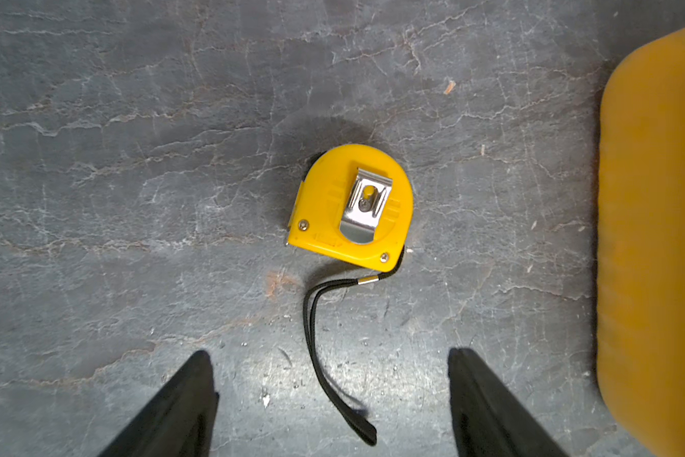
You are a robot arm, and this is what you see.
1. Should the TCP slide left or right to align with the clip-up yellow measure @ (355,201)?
right
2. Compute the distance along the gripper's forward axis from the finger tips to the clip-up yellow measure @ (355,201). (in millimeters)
79
